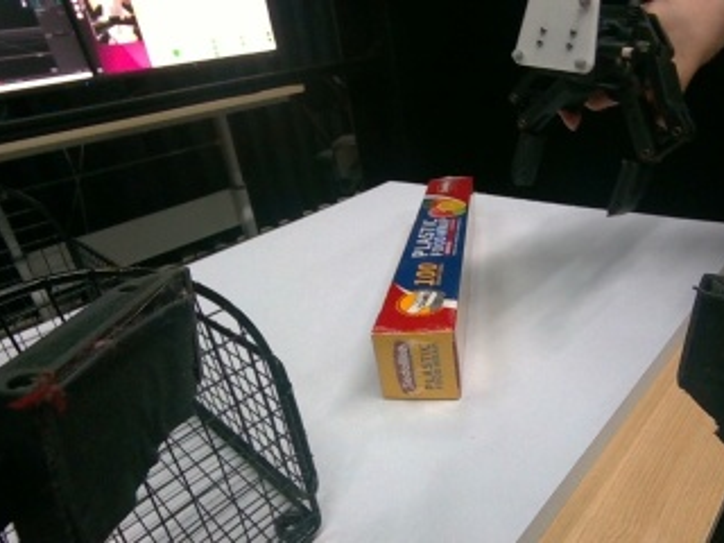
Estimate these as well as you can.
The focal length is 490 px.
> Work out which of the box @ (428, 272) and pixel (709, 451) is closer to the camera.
Pixel (709, 451)
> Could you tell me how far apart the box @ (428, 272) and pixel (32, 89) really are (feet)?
5.1 ft
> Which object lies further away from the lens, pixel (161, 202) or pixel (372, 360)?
Pixel (161, 202)
